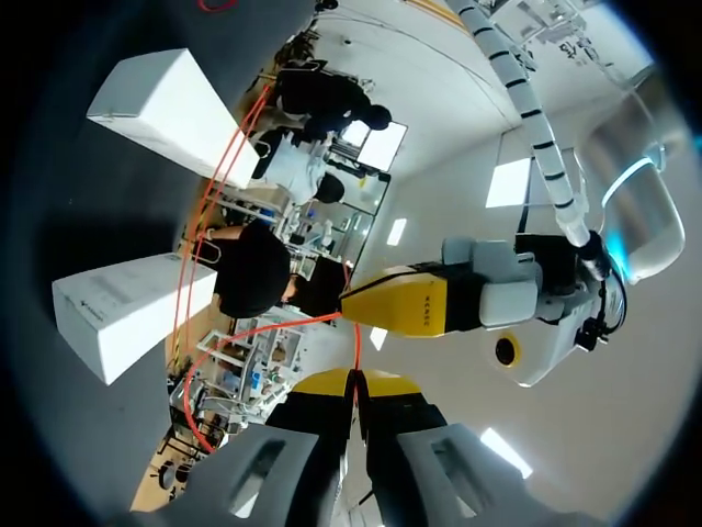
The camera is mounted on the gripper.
camera range to the point at <507, 234> = 6.4 feet.
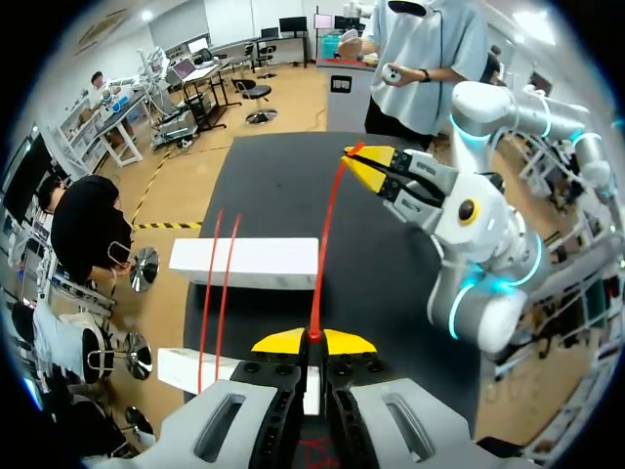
camera range to the point at <450, 193> = 0.6 feet.
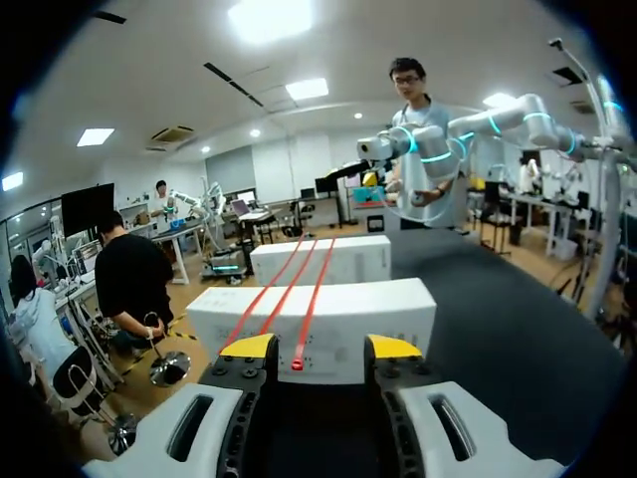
camera range to the point at <179, 309> = 6.3 feet.
